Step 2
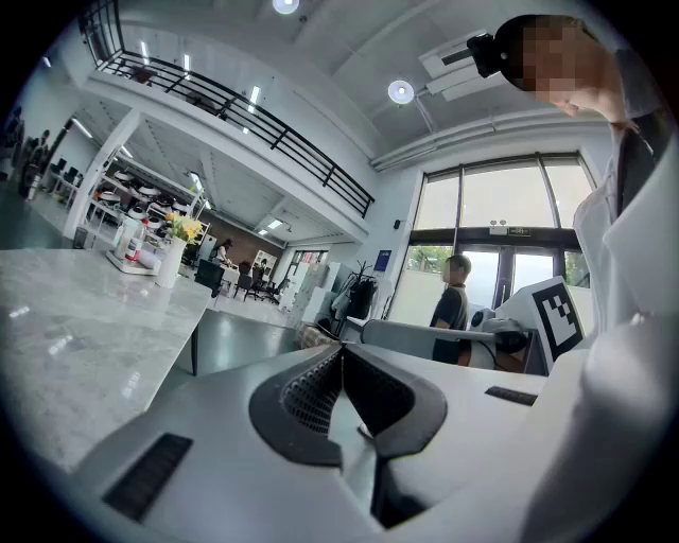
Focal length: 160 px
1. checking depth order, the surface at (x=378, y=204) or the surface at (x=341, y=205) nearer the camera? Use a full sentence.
Comparing the surface at (x=378, y=204) with the surface at (x=341, y=205), the nearer to the camera is the surface at (x=341, y=205).
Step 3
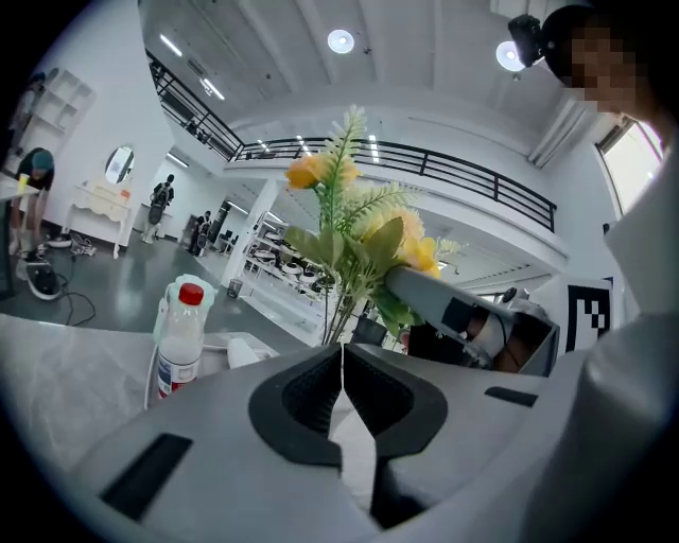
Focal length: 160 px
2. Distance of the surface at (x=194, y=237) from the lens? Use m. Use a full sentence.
Measured from the camera, the surface at (x=194, y=237) is 4.26 m away.
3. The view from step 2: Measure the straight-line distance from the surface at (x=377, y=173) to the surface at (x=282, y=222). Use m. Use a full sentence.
A string stretched from the surface at (x=377, y=173) to the surface at (x=282, y=222) would measure 3.28 m.
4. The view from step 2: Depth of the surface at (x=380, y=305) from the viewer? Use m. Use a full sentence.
The camera is separated from the surface at (x=380, y=305) by 2.67 m.
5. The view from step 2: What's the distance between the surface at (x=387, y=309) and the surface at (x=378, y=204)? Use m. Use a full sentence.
A straight line from the surface at (x=387, y=309) to the surface at (x=378, y=204) would be 2.79 m long.
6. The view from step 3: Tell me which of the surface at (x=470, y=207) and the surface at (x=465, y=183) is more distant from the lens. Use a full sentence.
Of the surface at (x=470, y=207) and the surface at (x=465, y=183), the camera is farther from the surface at (x=465, y=183).
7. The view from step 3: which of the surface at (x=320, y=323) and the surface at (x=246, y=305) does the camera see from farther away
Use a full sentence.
For the surface at (x=320, y=323) versus the surface at (x=246, y=305), the deeper object is the surface at (x=246, y=305).
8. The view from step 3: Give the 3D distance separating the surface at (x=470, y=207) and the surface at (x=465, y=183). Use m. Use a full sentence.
Going straight from the surface at (x=470, y=207) to the surface at (x=465, y=183) covers 0.68 m.
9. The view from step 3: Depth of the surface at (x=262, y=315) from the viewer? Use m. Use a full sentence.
The range from the camera to the surface at (x=262, y=315) is 2.53 m.
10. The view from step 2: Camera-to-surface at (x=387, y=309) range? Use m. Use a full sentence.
Measured from the camera, the surface at (x=387, y=309) is 2.90 m away.
